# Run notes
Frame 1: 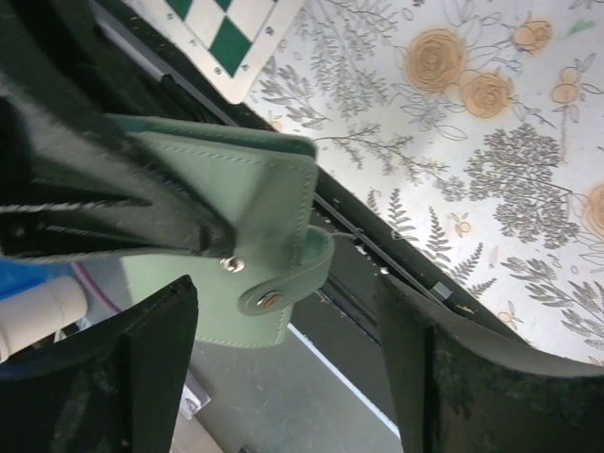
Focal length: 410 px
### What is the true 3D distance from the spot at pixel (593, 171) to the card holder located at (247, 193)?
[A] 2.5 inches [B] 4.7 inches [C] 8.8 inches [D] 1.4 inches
C

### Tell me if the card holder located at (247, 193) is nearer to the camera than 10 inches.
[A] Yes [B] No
A

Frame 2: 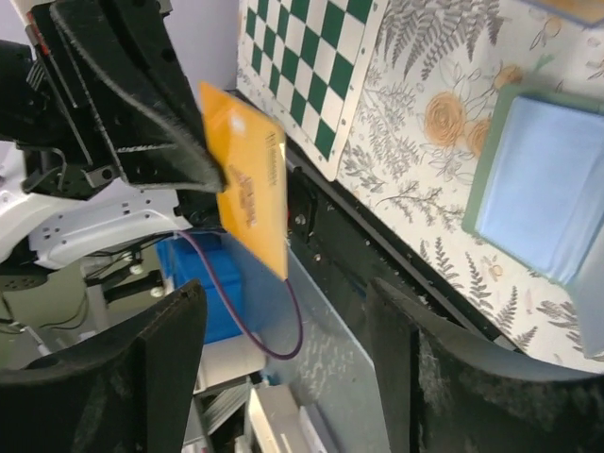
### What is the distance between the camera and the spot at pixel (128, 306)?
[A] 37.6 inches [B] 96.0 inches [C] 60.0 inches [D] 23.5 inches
C

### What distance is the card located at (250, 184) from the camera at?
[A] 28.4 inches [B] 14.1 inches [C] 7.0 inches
C

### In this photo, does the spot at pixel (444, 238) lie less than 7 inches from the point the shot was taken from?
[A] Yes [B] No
B

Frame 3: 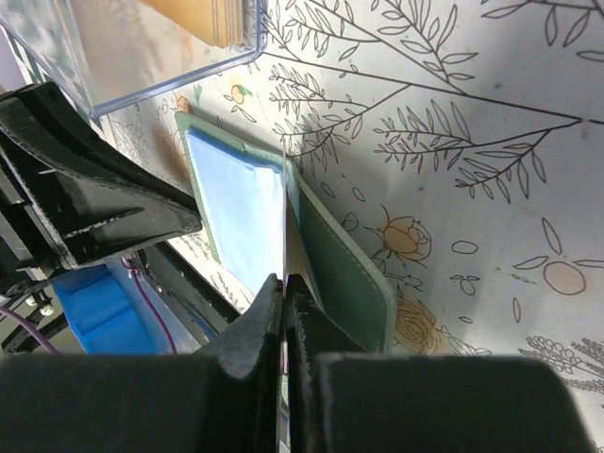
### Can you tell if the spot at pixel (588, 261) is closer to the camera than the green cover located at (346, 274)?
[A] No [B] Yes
B

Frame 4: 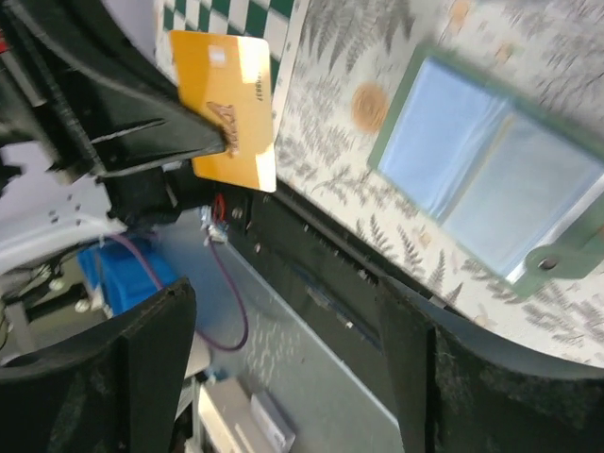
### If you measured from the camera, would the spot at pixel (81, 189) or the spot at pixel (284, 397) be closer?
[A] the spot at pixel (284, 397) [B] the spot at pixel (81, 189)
B

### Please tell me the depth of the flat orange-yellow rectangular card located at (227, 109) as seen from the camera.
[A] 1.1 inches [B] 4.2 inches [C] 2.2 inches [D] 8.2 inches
D

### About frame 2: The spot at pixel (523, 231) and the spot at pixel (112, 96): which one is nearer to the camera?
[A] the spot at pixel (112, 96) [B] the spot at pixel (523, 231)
A

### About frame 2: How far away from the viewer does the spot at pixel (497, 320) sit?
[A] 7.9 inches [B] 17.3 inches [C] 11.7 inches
C

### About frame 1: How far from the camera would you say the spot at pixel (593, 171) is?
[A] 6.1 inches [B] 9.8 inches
B

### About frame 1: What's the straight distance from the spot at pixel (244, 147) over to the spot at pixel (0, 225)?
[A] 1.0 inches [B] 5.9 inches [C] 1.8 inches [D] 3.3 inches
D

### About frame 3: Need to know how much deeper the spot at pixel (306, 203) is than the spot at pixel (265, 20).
0.8 inches

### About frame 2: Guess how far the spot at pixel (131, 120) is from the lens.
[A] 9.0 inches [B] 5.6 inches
A

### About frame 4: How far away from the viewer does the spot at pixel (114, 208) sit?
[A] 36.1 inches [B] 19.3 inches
B

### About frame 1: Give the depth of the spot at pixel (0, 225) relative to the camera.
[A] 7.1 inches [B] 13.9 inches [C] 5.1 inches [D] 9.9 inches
C

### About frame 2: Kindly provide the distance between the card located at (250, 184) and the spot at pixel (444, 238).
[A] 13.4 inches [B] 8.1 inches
B

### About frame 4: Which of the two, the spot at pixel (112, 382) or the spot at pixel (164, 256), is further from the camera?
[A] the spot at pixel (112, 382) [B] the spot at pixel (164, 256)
B

